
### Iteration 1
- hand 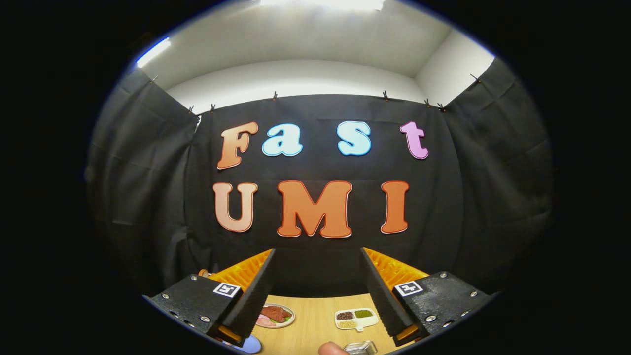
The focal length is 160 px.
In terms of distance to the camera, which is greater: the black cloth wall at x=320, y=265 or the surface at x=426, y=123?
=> The surface at x=426, y=123 is further.
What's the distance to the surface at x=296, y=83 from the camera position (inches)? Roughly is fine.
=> 43 inches.

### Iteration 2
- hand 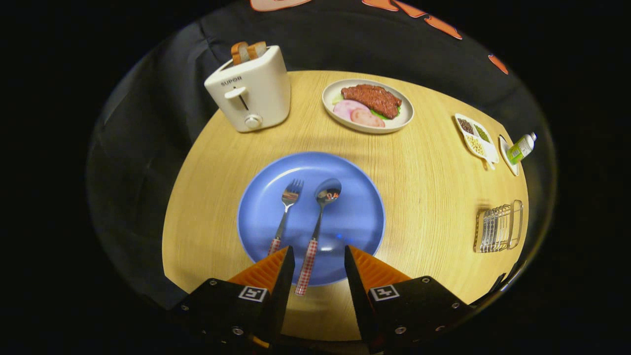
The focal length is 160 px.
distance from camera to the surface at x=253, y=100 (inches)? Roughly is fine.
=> It's about 9 inches away.
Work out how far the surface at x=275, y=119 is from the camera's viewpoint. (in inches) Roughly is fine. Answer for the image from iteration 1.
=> Depth: 34 inches.

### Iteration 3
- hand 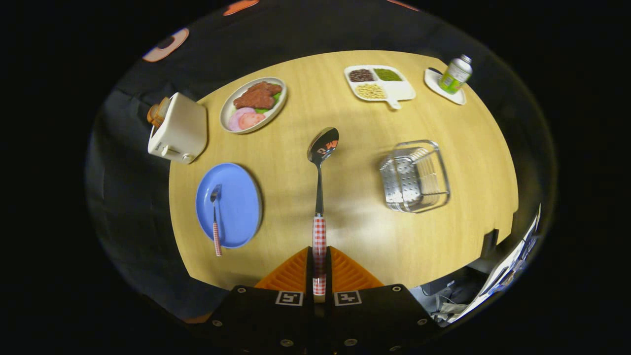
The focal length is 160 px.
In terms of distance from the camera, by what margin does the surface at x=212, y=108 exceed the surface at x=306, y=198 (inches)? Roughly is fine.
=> 4 inches farther.
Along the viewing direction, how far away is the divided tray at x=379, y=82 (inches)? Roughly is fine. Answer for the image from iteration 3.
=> About 12 inches from the camera.
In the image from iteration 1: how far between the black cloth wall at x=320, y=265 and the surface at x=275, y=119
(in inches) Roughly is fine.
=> It's about 38 inches.
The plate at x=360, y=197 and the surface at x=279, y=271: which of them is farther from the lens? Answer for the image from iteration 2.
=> The plate at x=360, y=197 sits farther back.
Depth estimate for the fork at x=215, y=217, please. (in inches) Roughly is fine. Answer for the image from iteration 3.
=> 12 inches, roughly.
